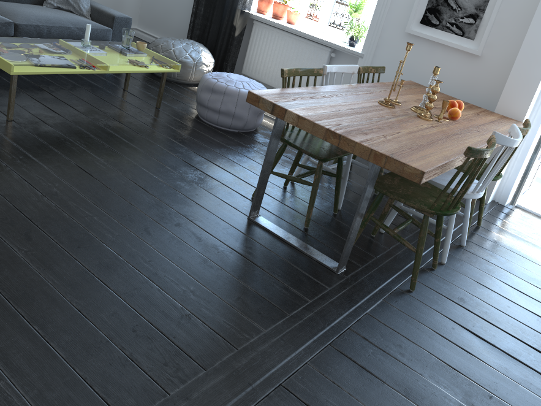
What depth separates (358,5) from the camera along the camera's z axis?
5114 mm

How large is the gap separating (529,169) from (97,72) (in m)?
3.33

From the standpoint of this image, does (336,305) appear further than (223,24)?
No

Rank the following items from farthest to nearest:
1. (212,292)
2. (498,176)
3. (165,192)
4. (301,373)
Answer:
(498,176), (165,192), (212,292), (301,373)

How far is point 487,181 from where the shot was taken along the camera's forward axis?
3.08 metres

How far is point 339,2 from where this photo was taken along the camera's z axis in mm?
5464

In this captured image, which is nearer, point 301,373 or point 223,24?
point 301,373

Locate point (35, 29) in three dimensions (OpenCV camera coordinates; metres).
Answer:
(-1.96, -1.44, 4.38)

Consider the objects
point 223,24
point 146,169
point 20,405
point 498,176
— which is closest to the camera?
point 20,405

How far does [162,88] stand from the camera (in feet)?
14.1

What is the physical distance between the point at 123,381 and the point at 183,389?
20cm

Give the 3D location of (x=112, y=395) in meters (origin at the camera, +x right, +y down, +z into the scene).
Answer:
(-0.50, 0.60, 1.78)

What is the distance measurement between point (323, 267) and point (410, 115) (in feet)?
3.73

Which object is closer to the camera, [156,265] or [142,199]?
[156,265]

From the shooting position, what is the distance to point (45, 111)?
146 inches

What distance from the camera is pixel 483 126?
11.6 feet

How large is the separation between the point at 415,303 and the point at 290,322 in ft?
2.46

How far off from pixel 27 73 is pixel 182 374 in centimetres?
225

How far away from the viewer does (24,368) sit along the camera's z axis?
179 centimetres

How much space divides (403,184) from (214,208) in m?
1.06

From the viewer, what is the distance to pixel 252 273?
2.60 metres

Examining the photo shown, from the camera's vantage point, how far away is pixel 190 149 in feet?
12.4

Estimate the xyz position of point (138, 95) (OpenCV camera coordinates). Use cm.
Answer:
(-113, -92, 455)
